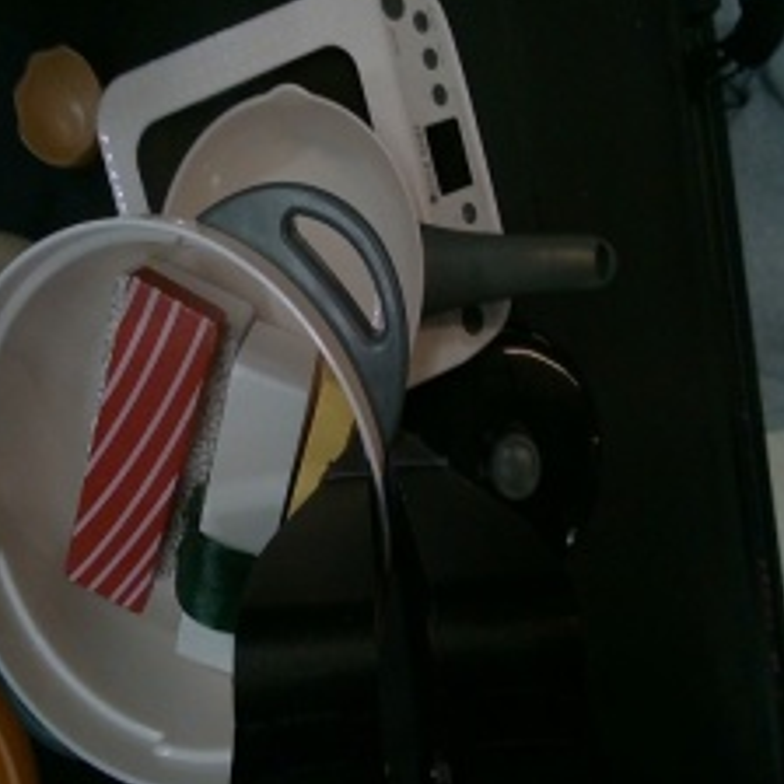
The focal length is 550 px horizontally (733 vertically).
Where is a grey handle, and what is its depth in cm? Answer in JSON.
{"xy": [530, 264], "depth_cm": 25.2}
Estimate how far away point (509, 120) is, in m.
0.305
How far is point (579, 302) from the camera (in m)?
0.312
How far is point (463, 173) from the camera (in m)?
0.287
